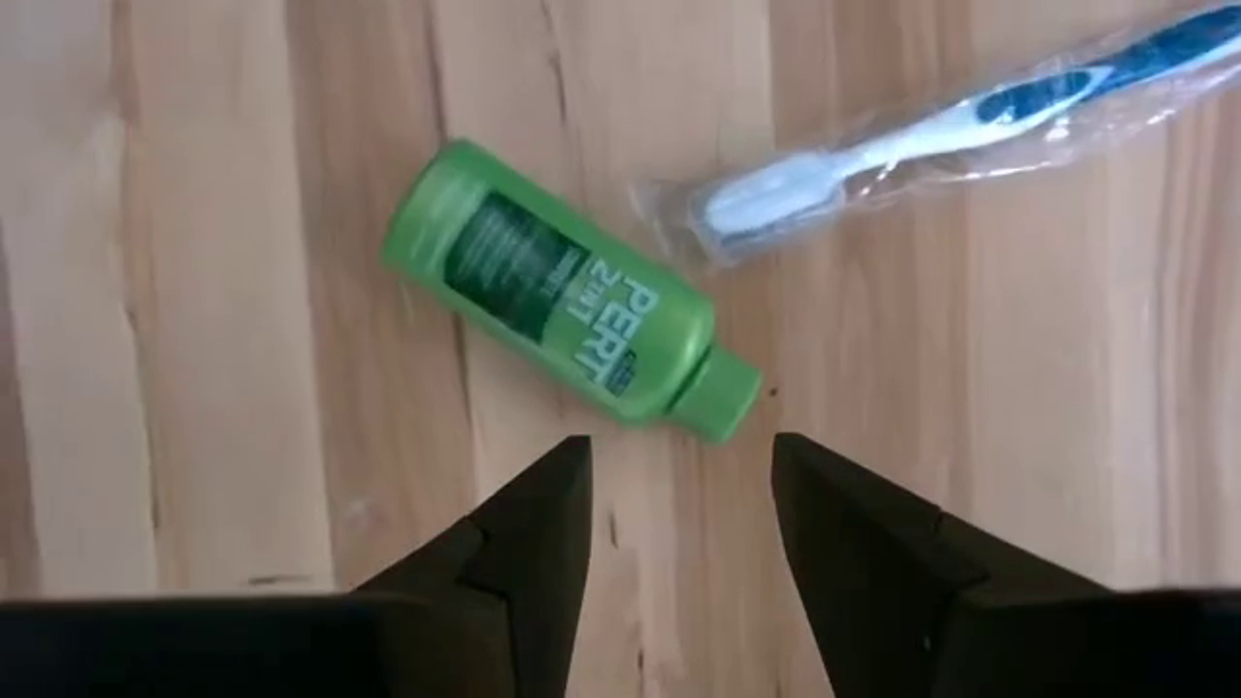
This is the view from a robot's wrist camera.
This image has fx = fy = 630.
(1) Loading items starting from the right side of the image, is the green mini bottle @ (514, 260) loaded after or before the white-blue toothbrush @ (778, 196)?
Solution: After.
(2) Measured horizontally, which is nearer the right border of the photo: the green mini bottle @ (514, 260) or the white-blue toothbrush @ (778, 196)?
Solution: The white-blue toothbrush.
